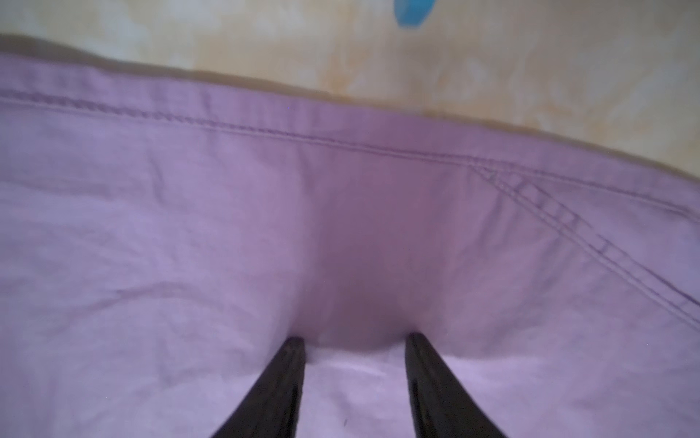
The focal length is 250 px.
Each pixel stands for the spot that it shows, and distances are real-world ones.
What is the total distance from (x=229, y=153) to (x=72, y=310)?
76 mm

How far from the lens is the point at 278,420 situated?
71mm

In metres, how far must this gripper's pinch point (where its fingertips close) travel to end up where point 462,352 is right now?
0.045

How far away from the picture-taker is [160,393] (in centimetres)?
9.5

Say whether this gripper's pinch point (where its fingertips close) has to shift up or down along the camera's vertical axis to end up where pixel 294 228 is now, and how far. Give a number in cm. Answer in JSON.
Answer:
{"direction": "up", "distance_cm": 4.7}

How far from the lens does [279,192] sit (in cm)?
8.3

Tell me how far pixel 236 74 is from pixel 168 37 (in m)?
0.020

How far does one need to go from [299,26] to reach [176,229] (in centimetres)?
7.2

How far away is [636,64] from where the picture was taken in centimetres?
8.4

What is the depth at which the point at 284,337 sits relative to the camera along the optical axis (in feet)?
0.306

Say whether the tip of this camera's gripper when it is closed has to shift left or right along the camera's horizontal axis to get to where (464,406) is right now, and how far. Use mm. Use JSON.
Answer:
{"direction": "right", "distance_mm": 28}

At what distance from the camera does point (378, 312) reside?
0.094 m

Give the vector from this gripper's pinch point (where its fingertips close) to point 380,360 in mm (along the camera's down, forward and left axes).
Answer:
(3, 3, -12)

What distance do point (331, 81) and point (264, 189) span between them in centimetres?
3.9

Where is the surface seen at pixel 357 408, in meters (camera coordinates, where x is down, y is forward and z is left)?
(0.076, 0.105, -0.003)

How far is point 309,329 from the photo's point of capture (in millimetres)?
93

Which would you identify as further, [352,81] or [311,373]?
[311,373]

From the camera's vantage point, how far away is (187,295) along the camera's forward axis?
87mm

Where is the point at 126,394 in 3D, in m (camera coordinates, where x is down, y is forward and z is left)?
(0.063, 0.093, 0.085)

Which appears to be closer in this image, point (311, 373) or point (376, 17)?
point (376, 17)

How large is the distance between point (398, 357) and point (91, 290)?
0.114 metres

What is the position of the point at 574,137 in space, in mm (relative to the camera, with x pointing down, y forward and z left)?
(-27, 88, -80)

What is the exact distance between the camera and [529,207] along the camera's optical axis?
0.292 feet
